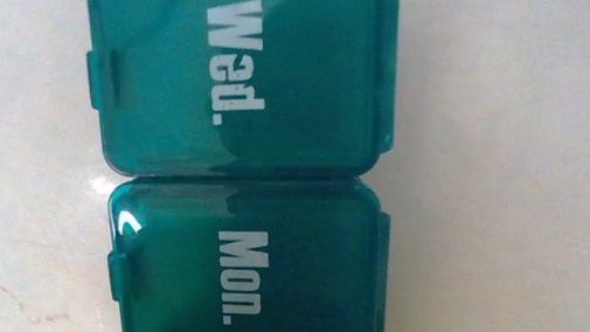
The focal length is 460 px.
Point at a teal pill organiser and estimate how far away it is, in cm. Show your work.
Location: (238, 64)
Endpoints: (88, 61), (395, 61)
Size in pixels = 395 - 88 = 307 px
Physical size: about 4.2 cm
Depth = focal length * physical size / size in pixels = 460 * 4.2 / 307 = 6.3 cm
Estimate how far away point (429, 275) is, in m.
0.09
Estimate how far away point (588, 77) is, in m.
0.08
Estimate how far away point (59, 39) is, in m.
0.09
